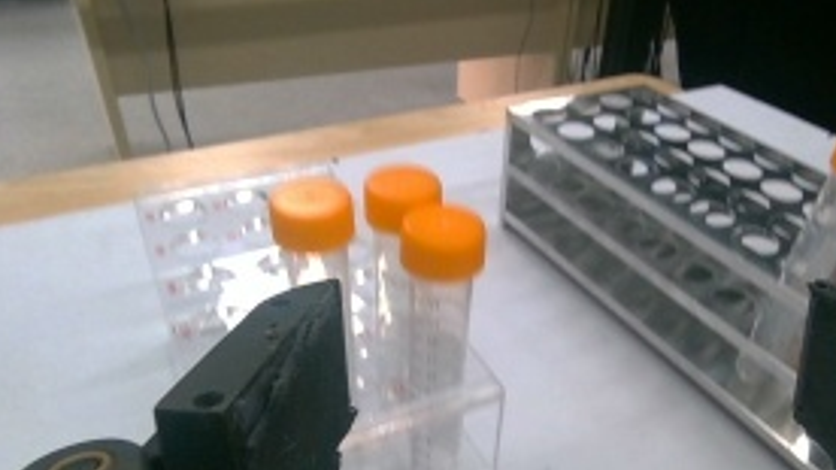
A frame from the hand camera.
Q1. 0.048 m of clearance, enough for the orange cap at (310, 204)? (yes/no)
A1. yes

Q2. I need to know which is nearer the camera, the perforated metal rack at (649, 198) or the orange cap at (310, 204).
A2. the orange cap

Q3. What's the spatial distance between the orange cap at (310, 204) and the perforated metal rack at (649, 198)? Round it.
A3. 0.17 m

